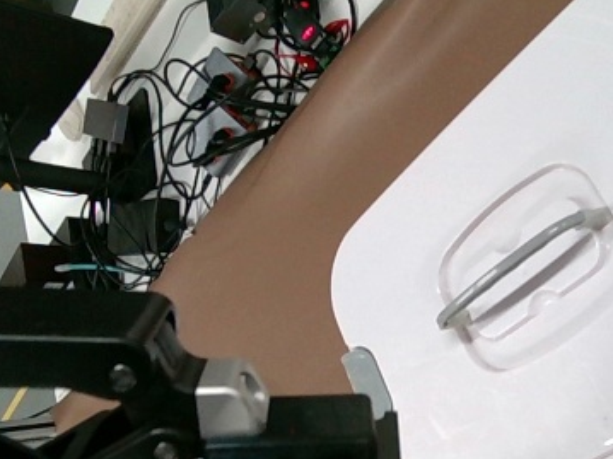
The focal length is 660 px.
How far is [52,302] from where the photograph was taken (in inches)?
7.01

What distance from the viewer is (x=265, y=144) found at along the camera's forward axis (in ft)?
2.788

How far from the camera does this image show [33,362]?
0.163 meters

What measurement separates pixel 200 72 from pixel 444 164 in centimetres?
55.5

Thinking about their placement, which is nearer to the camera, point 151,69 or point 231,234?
point 231,234

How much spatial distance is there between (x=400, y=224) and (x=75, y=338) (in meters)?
0.317

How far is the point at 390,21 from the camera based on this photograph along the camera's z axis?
0.691 m

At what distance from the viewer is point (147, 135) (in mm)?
1117

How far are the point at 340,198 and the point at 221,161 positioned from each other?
9.64 inches

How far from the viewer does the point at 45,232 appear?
134.4 cm

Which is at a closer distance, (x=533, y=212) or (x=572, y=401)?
(x=572, y=401)

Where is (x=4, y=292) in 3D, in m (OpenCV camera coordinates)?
(-0.078, 0.017, 0.183)

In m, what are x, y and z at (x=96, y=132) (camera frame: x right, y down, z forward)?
(-0.332, -0.153, 1.140)

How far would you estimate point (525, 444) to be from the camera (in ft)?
1.177

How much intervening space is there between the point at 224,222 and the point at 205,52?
0.862 feet

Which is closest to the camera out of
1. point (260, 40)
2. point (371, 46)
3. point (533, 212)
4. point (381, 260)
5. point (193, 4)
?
point (533, 212)

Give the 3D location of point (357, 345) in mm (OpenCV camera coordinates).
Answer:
(37, 83, 470)

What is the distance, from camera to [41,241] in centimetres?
133.3

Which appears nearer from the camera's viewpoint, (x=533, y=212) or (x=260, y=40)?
(x=533, y=212)

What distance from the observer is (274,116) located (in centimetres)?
83.5

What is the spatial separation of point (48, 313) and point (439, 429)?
296 mm

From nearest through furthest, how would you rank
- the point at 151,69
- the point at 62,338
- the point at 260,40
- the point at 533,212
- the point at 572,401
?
1. the point at 62,338
2. the point at 572,401
3. the point at 533,212
4. the point at 260,40
5. the point at 151,69

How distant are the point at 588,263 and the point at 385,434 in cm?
21.7
